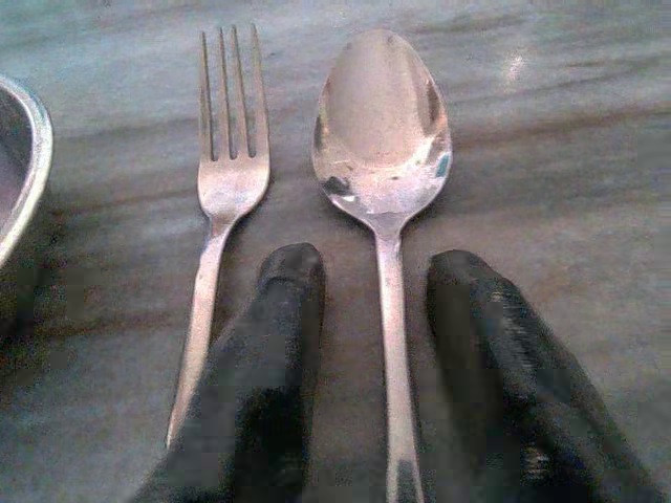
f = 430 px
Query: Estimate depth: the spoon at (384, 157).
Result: 0.125 meters
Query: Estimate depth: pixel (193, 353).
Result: 0.089 meters
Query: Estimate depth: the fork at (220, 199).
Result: 0.119 meters
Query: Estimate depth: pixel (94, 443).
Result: 0.085 meters
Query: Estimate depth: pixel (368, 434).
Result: 0.081 meters
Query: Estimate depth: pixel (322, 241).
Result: 0.110 meters
